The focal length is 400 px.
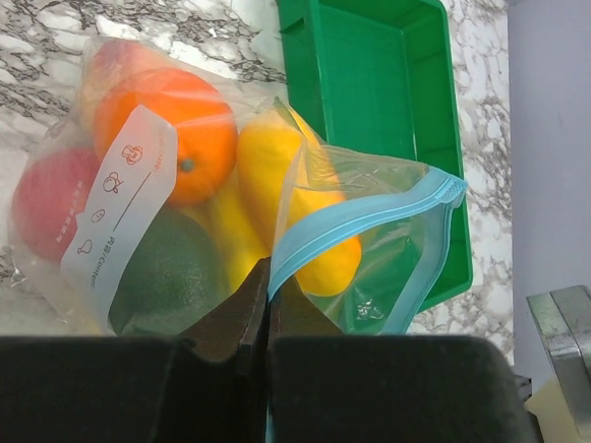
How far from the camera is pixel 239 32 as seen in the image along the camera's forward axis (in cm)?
37.7

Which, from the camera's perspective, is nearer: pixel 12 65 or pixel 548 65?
pixel 12 65

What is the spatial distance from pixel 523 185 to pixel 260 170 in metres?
0.733

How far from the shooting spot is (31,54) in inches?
10.50

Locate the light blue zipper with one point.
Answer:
(370,217)

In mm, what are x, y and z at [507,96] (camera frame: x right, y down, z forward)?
(412, -245, 769)

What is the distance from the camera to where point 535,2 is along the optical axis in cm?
77.5

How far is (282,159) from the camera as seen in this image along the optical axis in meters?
0.203

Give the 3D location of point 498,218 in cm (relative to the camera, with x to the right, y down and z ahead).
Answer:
(37.1, -0.5, 72.5)

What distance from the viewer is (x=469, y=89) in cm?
67.1

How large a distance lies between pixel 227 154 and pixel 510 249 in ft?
2.303

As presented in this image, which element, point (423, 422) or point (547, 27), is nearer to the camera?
point (423, 422)

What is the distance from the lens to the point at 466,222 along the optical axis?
1.700 feet

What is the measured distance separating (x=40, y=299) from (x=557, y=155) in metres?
0.825

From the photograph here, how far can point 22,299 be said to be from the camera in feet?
0.853

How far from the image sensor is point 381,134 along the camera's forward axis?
1.658ft

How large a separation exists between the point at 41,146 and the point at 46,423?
285 mm

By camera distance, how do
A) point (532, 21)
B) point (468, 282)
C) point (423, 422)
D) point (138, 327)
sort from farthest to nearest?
point (532, 21)
point (468, 282)
point (138, 327)
point (423, 422)
